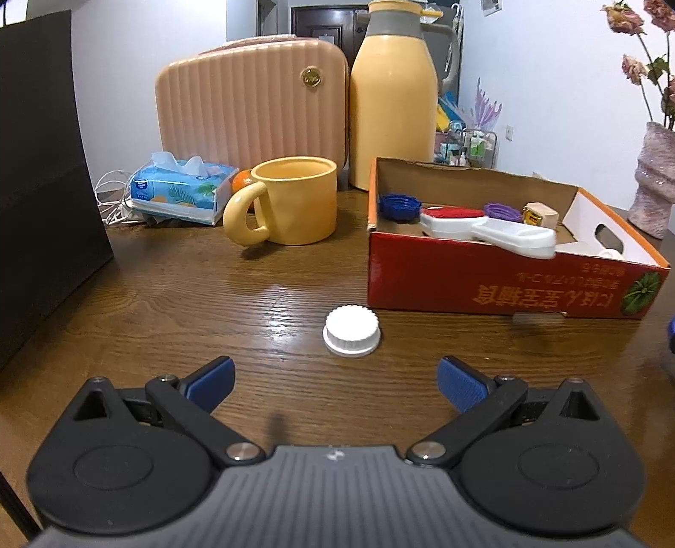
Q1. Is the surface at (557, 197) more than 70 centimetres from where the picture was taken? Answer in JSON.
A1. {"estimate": false}

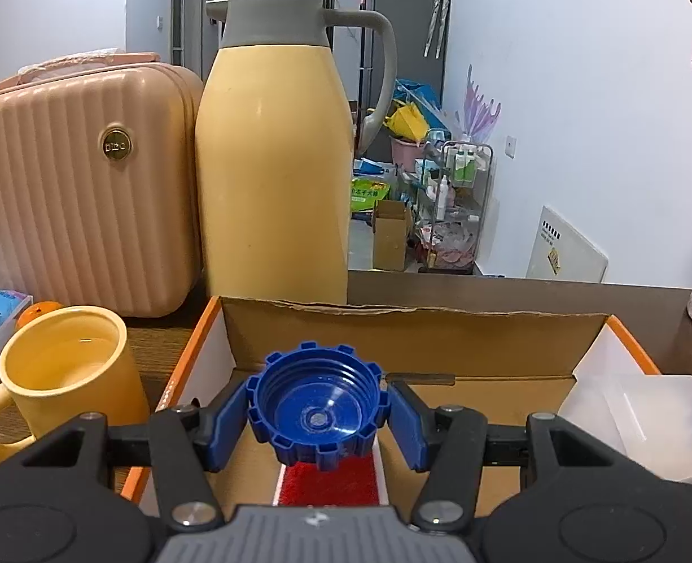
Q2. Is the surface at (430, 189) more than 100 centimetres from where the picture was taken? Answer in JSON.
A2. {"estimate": true}

